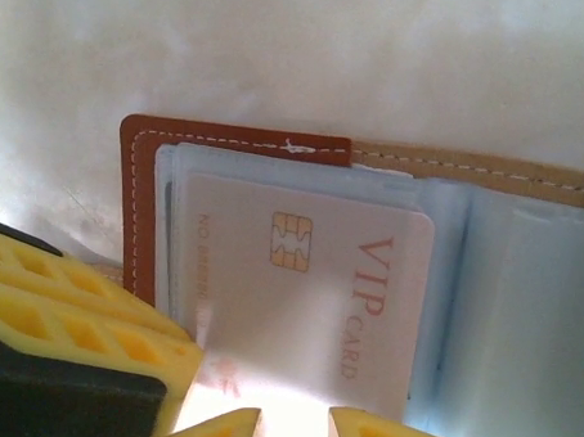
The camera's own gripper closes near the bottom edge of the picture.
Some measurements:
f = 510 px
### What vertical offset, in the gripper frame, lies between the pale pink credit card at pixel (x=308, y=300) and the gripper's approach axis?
up: 1.7 centimeters

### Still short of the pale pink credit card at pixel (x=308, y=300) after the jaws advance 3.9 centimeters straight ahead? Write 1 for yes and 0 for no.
0

